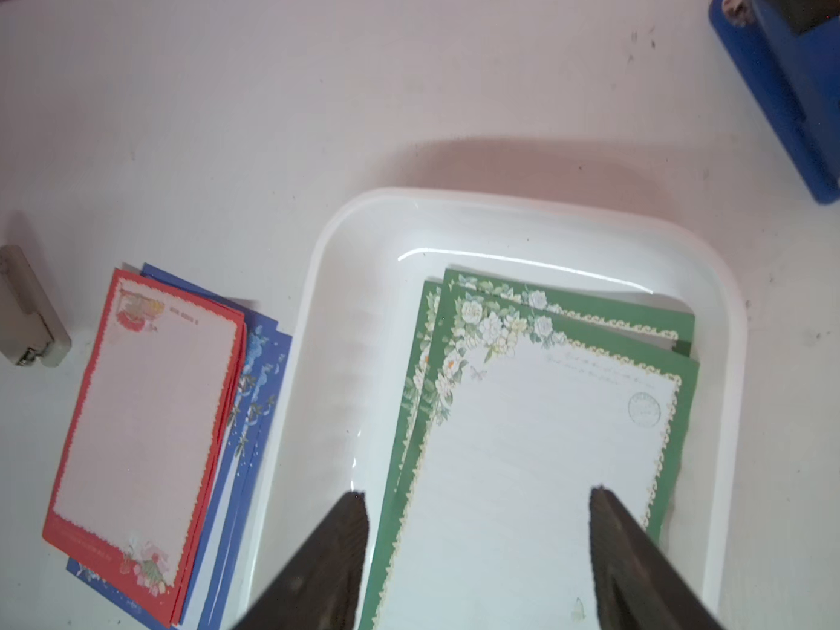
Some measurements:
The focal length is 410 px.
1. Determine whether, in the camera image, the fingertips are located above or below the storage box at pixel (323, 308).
Below.
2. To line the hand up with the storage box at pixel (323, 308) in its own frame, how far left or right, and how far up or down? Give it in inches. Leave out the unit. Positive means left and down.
4.2, 1.9
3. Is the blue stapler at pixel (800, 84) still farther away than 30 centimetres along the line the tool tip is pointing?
No.
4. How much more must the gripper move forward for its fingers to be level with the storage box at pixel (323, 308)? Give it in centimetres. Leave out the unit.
17.4
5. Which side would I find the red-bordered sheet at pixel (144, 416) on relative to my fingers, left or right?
left
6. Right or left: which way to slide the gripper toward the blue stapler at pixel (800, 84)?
right
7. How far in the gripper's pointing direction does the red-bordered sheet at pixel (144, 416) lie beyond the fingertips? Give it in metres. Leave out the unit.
0.220
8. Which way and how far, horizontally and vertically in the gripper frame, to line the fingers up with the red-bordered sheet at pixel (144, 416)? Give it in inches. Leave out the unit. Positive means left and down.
12.4, 7.3
